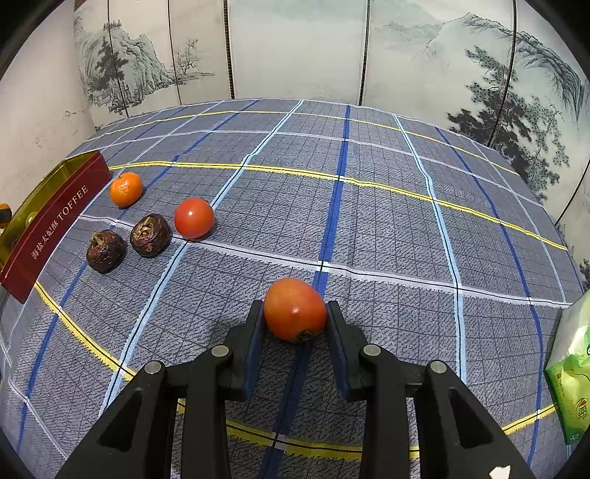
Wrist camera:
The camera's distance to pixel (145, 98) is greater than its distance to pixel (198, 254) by 774 millimetres.
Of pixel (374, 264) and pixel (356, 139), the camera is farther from pixel (356, 139).
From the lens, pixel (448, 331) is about 115 millimetres away.
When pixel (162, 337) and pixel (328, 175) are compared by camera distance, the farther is pixel (328, 175).
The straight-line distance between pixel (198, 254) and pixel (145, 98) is 1476 millimetres.
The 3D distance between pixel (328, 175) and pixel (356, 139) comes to 117 millimetres.
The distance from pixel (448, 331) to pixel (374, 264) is 71 millimetres.
